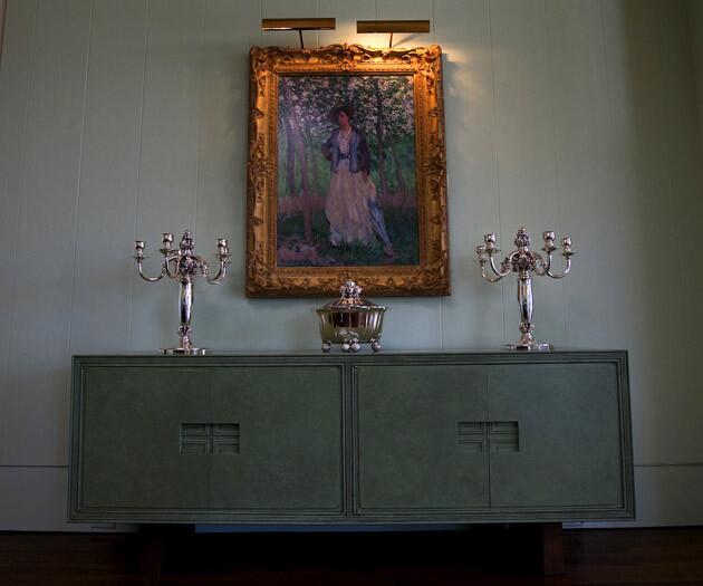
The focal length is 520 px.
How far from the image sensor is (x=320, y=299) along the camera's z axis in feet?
8.34

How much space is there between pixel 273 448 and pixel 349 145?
1510 mm

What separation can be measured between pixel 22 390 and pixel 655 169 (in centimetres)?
327

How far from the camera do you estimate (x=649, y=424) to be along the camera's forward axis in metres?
2.47

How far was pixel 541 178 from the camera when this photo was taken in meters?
2.61

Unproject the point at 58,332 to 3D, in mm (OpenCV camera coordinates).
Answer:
(-1416, 189, 2525)

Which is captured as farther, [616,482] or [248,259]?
[248,259]

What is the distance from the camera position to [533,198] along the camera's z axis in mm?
2600

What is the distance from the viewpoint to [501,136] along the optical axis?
8.66ft

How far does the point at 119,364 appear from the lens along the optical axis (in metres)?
1.96

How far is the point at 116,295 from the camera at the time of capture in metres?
2.55

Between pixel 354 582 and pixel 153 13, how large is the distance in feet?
9.27

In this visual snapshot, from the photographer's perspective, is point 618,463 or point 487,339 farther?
point 487,339

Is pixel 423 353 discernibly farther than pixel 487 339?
No

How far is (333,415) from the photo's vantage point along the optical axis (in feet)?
6.29

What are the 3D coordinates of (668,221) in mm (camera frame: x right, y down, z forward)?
(1563, -352, 2572)

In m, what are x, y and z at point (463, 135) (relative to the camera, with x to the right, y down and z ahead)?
(0.57, -0.80, 2.64)

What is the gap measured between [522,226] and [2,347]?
8.52 ft

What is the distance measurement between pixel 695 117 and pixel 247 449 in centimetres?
266

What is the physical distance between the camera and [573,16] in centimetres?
271

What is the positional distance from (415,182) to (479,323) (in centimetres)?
76
